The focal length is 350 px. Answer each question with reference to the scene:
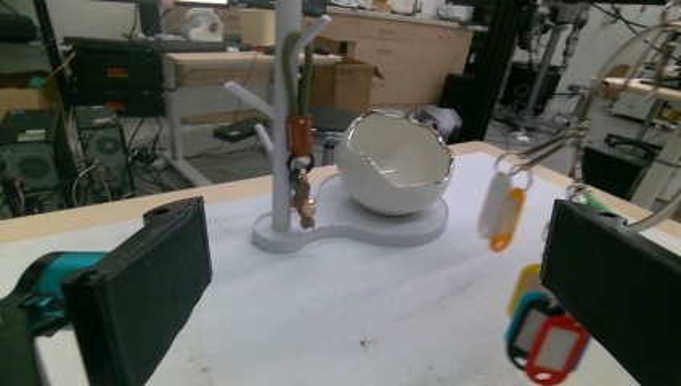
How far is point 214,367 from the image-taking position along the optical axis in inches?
9.35

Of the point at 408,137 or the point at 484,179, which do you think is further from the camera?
the point at 484,179

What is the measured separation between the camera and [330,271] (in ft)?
1.106

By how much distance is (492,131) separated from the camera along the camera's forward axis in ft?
10.211

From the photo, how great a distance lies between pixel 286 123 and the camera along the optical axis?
0.984 ft

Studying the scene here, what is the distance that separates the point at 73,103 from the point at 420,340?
9.083 feet

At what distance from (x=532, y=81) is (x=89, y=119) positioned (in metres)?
3.625

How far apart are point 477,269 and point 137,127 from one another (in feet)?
8.022

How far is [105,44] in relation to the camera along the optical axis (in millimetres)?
2204

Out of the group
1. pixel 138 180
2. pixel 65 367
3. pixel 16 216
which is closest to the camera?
pixel 65 367

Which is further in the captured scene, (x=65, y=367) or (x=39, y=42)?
(x=39, y=42)

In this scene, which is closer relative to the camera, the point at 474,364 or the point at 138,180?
the point at 474,364

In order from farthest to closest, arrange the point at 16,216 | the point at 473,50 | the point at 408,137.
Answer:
the point at 473,50 → the point at 16,216 → the point at 408,137

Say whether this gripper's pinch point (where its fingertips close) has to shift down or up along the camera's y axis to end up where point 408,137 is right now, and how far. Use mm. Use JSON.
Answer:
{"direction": "up", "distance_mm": 78}

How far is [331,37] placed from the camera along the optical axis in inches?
102.87

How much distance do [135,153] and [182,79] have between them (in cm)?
47.5

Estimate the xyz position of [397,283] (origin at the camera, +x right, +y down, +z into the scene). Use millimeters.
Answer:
(54, 86, 331)

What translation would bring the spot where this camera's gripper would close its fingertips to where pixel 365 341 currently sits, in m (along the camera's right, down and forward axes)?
(0.009, 0.108, 0.156)

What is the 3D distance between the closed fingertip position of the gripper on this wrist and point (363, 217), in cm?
28.9

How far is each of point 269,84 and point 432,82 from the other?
1915mm

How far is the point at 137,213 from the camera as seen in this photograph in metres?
0.402

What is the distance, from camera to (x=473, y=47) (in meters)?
3.468

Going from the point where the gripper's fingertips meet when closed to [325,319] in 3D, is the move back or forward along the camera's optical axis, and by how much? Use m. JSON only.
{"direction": "forward", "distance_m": 0.171}

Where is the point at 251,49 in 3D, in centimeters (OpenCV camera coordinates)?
(-39.7, -63.7, 154.0)

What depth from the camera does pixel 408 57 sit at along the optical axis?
3070 mm

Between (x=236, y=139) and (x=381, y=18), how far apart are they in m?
1.529

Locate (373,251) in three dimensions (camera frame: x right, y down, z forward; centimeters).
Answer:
(3.4, 6.2, 37.0)
